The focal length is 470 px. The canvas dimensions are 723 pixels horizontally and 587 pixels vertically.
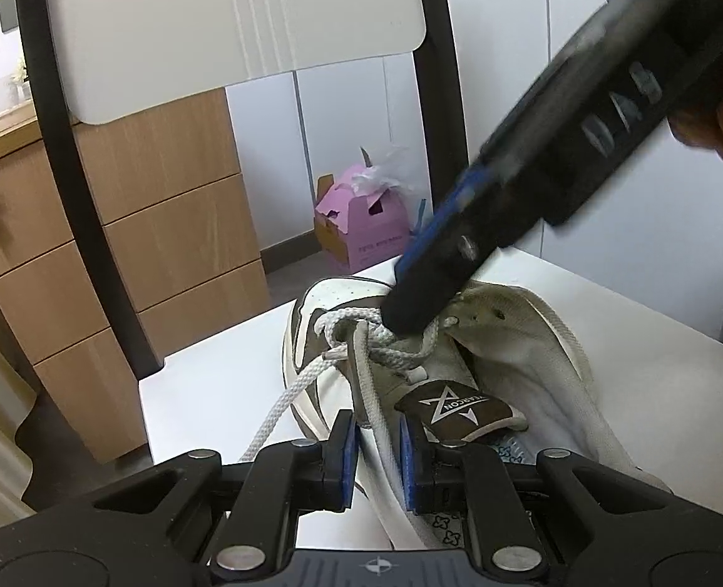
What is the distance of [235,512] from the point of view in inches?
2.76

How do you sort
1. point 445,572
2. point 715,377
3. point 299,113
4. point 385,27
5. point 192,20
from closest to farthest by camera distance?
point 445,572 → point 715,377 → point 192,20 → point 385,27 → point 299,113

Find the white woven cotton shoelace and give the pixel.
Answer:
[359,349]

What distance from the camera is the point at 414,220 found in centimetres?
85.2

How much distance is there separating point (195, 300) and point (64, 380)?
0.247m

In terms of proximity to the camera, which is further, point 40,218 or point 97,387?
point 97,387

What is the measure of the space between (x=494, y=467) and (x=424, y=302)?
2.92 inches

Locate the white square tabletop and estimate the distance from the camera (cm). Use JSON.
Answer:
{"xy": [666, 393], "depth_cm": 24.5}

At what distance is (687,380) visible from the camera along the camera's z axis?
0.248 m

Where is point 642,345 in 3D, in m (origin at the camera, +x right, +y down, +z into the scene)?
(0.196, 0.035, 0.285)

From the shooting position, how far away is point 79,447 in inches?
30.66

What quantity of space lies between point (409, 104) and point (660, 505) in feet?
2.649

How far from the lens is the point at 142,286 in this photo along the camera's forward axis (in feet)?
2.066

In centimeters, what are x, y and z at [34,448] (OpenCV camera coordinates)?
(-70.0, 31.9, 77.9)

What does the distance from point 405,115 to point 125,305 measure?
25.22 inches

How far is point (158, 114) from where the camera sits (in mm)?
546

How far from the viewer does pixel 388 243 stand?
0.883 metres

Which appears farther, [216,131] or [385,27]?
[216,131]

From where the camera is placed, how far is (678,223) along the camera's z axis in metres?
0.456
